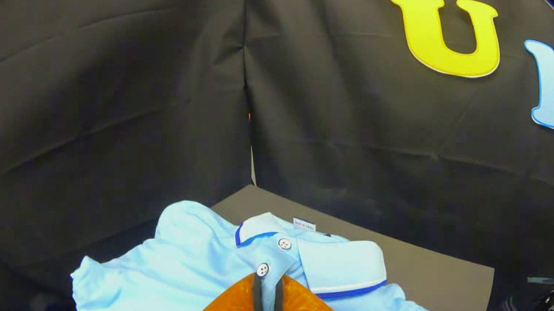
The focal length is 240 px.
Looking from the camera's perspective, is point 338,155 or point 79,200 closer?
point 79,200

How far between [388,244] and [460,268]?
0.094m

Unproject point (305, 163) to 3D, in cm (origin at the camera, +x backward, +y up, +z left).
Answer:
(-80.4, -3.0, -9.6)

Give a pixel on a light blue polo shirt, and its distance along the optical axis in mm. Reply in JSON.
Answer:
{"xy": [179, 275], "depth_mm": 175}

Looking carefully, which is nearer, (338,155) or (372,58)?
(372,58)

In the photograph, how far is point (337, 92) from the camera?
685mm

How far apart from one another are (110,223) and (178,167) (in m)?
0.280

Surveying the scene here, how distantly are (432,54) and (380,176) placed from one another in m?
0.467

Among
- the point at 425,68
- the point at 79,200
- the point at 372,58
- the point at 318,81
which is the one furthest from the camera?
the point at 318,81

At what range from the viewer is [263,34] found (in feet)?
2.211

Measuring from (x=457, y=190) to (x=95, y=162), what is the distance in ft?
3.331

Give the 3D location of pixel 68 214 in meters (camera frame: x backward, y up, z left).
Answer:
(-0.455, -0.161, 0.575)

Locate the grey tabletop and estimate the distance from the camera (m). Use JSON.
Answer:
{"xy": [444, 282], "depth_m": 0.160}

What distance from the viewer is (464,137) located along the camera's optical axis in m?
0.519

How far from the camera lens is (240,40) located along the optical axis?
0.676 meters

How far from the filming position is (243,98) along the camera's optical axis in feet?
2.376

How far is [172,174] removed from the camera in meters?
0.636

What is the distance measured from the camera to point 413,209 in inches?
26.57

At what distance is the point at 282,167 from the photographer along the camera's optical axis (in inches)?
33.04
